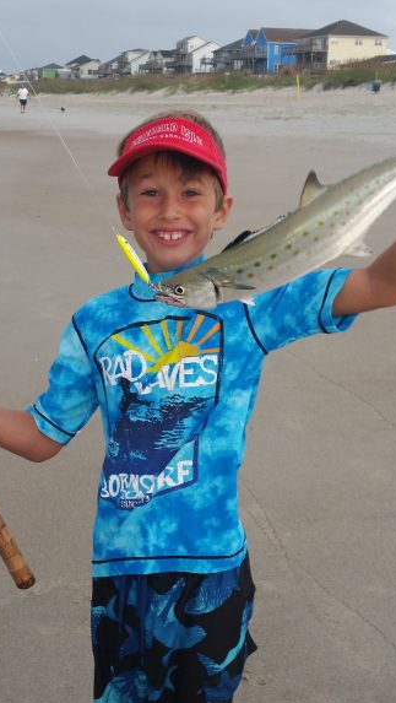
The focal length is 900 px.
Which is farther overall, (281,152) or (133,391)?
(281,152)

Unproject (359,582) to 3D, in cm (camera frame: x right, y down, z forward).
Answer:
(59, 85, 324)

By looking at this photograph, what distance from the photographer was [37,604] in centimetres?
312

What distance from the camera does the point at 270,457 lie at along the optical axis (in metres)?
4.22

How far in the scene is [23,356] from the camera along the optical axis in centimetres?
544

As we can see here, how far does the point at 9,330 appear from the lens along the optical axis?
5890 millimetres

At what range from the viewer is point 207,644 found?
1827mm

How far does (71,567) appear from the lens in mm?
3353

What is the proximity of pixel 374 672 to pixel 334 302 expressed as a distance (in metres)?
1.47

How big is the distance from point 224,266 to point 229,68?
260ft

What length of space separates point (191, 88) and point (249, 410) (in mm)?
41193

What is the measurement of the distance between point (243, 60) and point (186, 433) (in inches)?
3024

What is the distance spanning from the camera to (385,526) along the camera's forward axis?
3603 millimetres

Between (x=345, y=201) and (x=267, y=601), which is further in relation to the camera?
(x=267, y=601)

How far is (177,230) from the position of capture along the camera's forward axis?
1.94 metres

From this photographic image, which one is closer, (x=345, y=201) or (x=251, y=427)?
(x=345, y=201)

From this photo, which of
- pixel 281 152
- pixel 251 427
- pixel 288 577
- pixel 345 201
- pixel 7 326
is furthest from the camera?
pixel 281 152

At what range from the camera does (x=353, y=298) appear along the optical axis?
6.07ft

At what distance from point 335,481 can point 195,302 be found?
97.0 inches

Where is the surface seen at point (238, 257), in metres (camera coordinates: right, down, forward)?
(0.08, -0.17, 1.68)

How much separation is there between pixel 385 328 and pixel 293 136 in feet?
41.3

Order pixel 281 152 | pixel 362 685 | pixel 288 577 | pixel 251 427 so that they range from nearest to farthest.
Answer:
pixel 362 685 < pixel 288 577 < pixel 251 427 < pixel 281 152

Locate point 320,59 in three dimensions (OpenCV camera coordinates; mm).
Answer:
(8714, -20653, 65120)
